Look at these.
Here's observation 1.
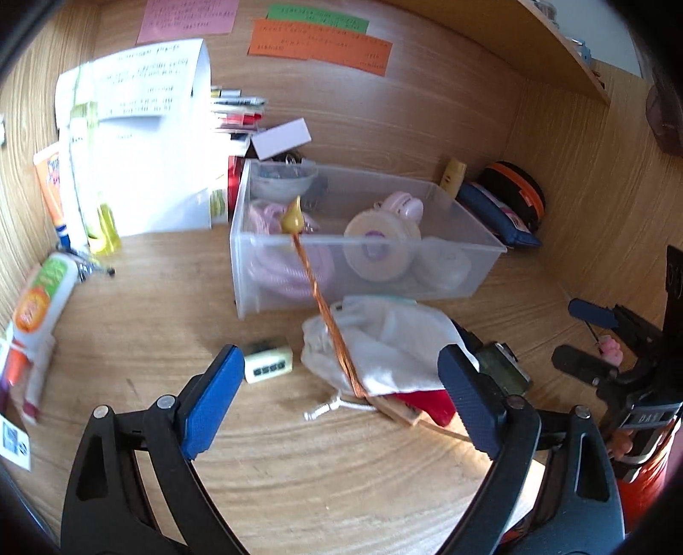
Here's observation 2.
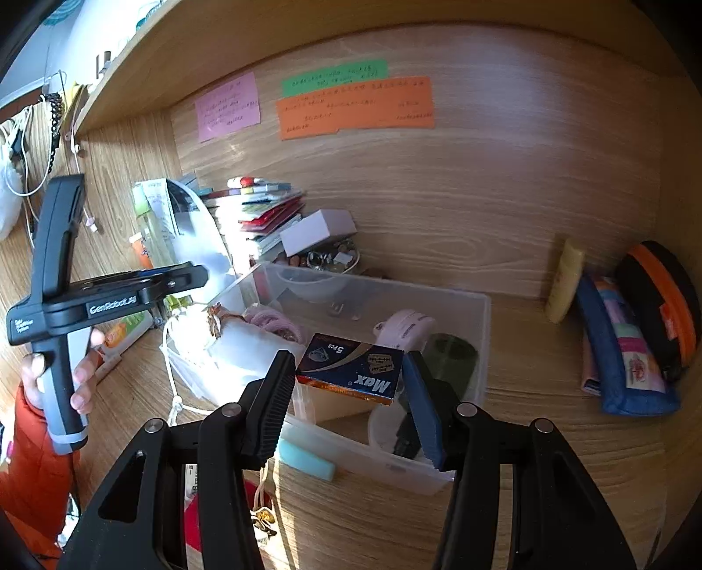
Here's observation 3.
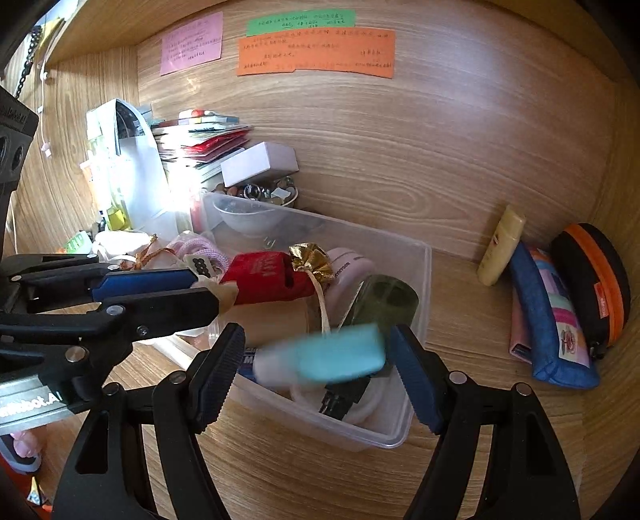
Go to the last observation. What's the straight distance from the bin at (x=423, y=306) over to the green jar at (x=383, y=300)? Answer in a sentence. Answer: The bin at (x=423, y=306) and the green jar at (x=383, y=300) are 2.8 cm apart.
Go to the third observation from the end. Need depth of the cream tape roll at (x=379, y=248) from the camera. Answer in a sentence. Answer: The camera is separated from the cream tape roll at (x=379, y=248) by 19.1 cm.
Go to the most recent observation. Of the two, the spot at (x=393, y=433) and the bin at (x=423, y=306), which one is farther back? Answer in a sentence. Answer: Of the spot at (x=393, y=433) and the bin at (x=423, y=306), the one sitting further away is the bin at (x=423, y=306).
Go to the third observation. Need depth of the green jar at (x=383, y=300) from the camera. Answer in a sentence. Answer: The green jar at (x=383, y=300) sits 14.1 cm from the camera.
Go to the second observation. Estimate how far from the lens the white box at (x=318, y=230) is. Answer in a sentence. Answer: Along the camera's viewing axis, the white box at (x=318, y=230) is 31.2 cm out.
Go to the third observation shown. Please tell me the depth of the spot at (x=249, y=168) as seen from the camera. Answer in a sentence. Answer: The distance between the lens and the spot at (x=249, y=168) is 26.5 cm.
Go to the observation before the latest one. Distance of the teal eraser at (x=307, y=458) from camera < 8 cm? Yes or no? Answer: No.
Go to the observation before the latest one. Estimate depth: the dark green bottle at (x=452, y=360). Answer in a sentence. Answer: The depth of the dark green bottle at (x=452, y=360) is 16.3 cm.
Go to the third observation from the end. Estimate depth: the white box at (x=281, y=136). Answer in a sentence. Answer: From where the picture was taken, the white box at (x=281, y=136) is about 29.2 cm away.
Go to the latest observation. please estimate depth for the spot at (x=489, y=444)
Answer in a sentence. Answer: Seen from the camera, the spot at (x=489, y=444) lies at a depth of 12.2 cm.
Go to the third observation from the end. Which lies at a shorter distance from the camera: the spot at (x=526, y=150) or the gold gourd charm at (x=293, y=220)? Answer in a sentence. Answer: Of the two, the spot at (x=526, y=150) and the gold gourd charm at (x=293, y=220), the one nearest the camera is the gold gourd charm at (x=293, y=220).
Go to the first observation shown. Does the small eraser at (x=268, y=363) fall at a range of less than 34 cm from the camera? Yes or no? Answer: Yes.
